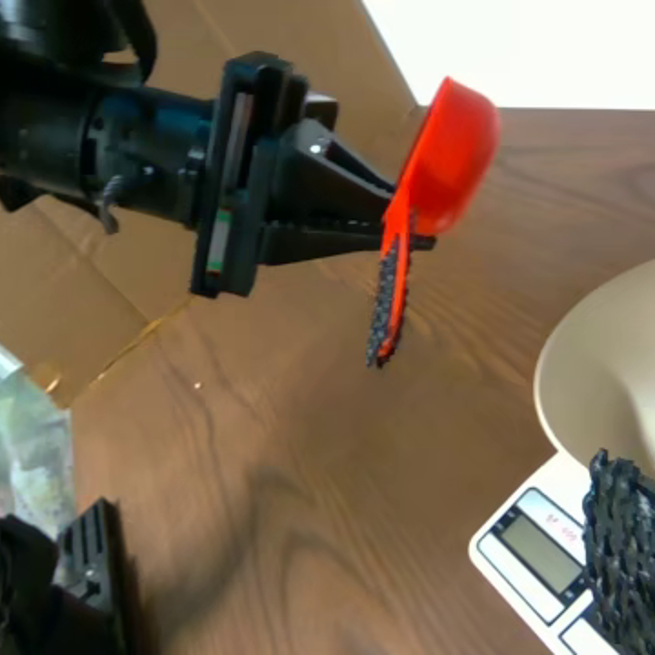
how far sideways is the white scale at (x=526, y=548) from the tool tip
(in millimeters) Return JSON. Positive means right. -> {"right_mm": 153}
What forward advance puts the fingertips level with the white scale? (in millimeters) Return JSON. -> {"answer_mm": 197}
